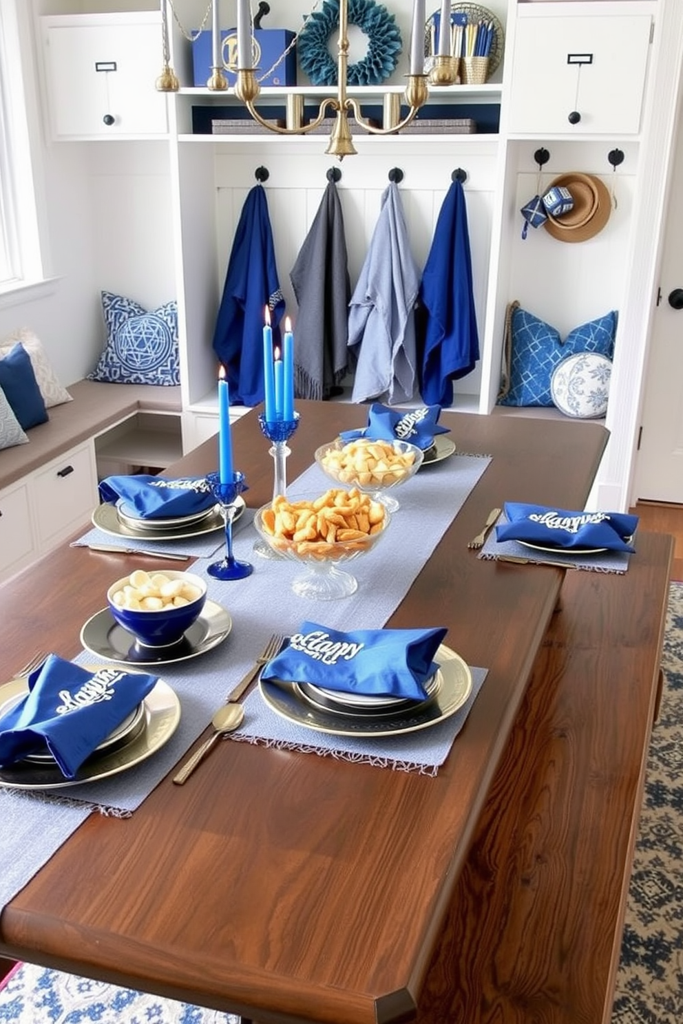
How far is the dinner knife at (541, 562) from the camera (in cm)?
192.2
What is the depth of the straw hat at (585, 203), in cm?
396.7
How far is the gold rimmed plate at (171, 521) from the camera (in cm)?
201.4
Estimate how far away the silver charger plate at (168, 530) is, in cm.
202.5
